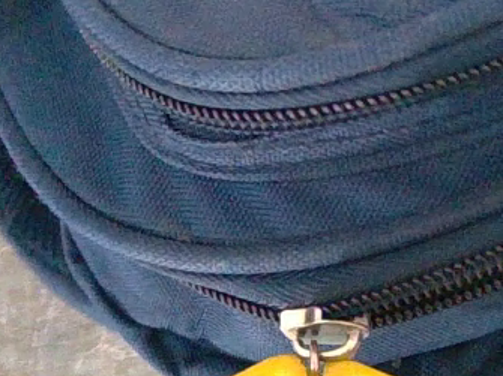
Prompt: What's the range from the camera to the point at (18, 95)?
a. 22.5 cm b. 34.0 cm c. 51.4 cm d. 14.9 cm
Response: d. 14.9 cm

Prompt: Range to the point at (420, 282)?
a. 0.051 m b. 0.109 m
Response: b. 0.109 m

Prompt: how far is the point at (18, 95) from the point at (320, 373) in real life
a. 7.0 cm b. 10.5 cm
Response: b. 10.5 cm

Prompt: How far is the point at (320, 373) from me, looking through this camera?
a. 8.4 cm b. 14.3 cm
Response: a. 8.4 cm

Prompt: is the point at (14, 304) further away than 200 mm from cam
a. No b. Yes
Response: b. Yes

